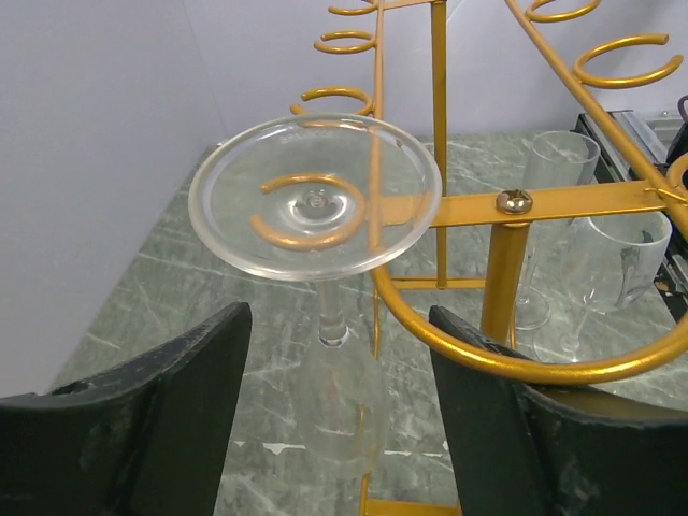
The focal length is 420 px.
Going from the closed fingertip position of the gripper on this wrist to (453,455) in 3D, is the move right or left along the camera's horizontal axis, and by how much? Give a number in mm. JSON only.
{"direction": "right", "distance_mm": 29}

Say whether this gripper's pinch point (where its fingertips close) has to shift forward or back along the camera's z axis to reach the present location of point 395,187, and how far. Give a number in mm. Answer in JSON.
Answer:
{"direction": "back", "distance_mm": 32}

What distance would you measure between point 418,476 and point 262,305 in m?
0.273

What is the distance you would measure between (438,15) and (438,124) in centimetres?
8.0

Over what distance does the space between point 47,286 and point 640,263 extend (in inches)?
23.67

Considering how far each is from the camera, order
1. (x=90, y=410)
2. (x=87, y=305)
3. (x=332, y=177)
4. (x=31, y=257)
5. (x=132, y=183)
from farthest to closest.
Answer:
(x=132, y=183) > (x=87, y=305) > (x=31, y=257) > (x=332, y=177) > (x=90, y=410)

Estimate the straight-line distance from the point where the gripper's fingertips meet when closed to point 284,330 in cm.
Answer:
37.2

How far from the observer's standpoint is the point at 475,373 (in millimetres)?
97

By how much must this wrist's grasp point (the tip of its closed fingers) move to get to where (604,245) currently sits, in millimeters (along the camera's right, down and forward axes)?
(208, -31, 184)

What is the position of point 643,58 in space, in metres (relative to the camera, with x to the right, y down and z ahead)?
(0.514, -0.346, 0.712)

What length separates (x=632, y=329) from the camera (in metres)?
0.456

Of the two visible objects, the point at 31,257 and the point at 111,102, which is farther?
the point at 111,102

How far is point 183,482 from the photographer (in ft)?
0.288

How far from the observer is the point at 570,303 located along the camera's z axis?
489 millimetres

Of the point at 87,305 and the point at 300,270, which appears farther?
the point at 87,305

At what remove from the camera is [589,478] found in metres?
0.053

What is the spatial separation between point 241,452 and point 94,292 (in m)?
0.313

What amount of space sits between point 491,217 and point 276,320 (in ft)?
1.422

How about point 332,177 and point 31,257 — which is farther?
point 31,257

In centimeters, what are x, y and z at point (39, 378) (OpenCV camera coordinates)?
(-34.6, 13.5, 47.5)

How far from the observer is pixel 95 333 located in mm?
536

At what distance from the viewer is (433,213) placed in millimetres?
107

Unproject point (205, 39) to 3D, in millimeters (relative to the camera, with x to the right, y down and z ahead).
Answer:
(-253, -410, 772)

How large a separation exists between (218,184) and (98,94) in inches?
22.40

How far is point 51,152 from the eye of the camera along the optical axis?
1.612ft

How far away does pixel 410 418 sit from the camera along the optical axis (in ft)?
1.355

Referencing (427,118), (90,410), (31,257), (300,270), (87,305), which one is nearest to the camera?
(90,410)
